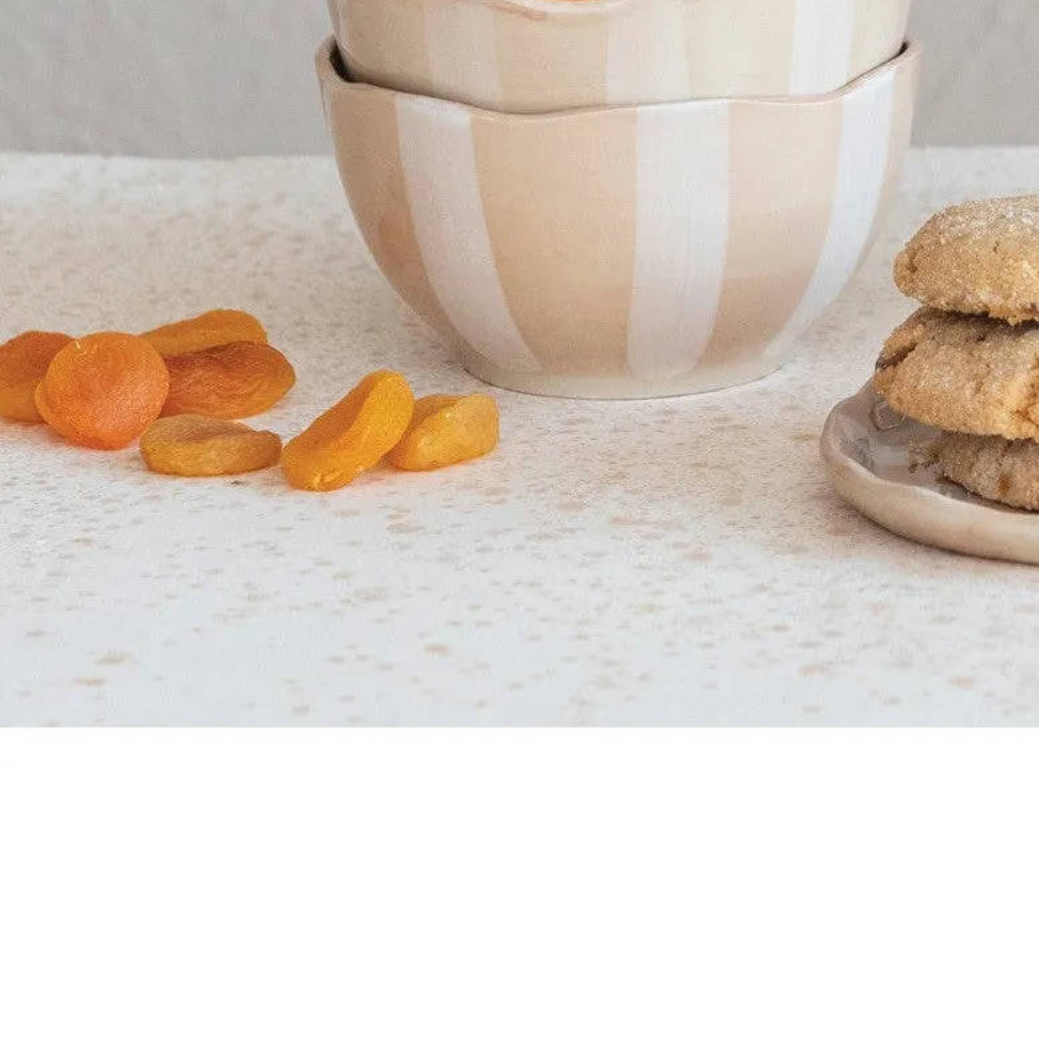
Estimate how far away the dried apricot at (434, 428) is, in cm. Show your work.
Endpoints: (394, 446), (498, 446)
Actual size ≈ 2.0 cm
Size in pixels = 498 - 394 = 104 px
Focal length ≈ 6590 px
Distance from the camera = focal length * actual size / size in pixels = 6590 * 2.0 / 104 = 126.7 cm
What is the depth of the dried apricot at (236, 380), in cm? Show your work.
Endpoints: (168, 372), (296, 376)
Actual size ≈ 2.5 cm
Size in pixels = sqrt((296 - 168)^2 + (376 - 372)^2) = 128 px
Distance from the camera = focal length * actual size / size in pixels = 6590 * 2.5 / 128 = 128.7 cm
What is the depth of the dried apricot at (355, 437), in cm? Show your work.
Endpoints: (292, 487), (409, 385)
Actual size ≈ 2.9 cm
Size in pixels = sqrt((409 - 292)^2 + (487 - 385)^2) = 155 px
Distance from the camera = focal length * actual size / size in pixels = 6590 * 2.9 / 155 = 123.3 cm
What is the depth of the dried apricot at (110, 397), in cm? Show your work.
Endpoints: (35, 390), (169, 390)
Actual size ≈ 2.5 cm
Size in pixels = 169 - 35 = 134 px
Distance from the camera = focal length * actual size / size in pixels = 6590 * 2.5 / 134 = 122.9 cm
